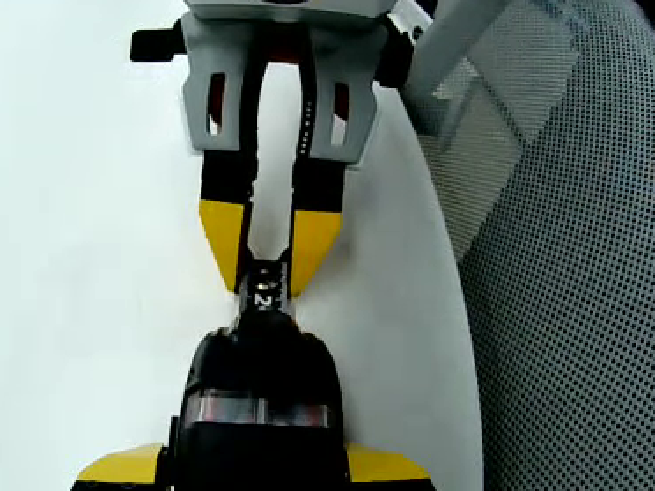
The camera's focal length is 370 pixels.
[request] Camera-to-surface at x=404, y=277 range?
A. 13.6 cm B. 21.2 cm C. 8.6 cm D. 5.5 cm
[reply] B
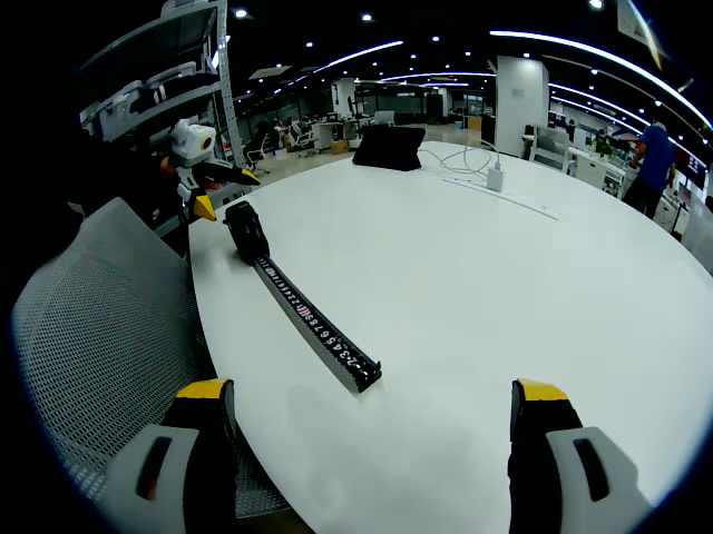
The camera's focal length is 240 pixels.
[request] Camera-to-surface at x=373, y=120 range?
A. 1831.7 cm B. 3586.7 cm C. 477.7 cm D. 935.4 cm
[reply] C
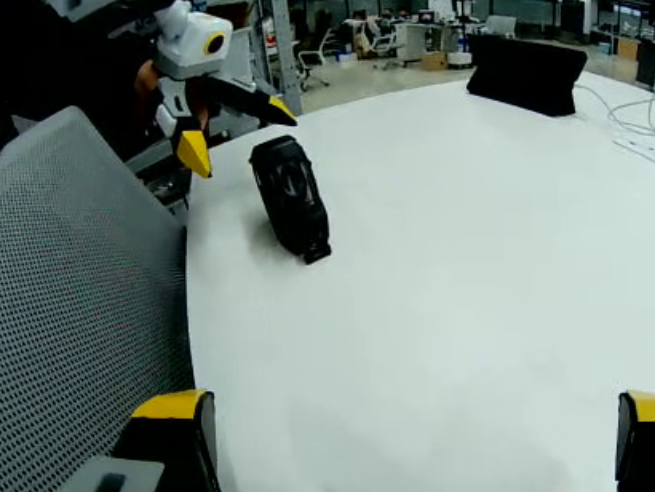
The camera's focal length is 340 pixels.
[request] Camera-to-surface at x=374, y=272 range?
A. 3.0 cm B. 6.1 cm C. 25.7 cm D. 12.5 cm
[reply] C
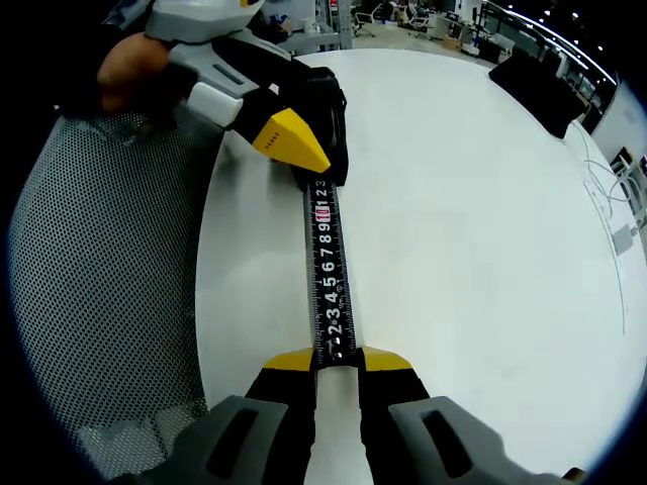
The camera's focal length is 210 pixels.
[request] Camera-to-surface at x=347, y=113 range?
A. 21.5 cm B. 14.0 cm C. 33.0 cm D. 9.1 cm
[reply] A
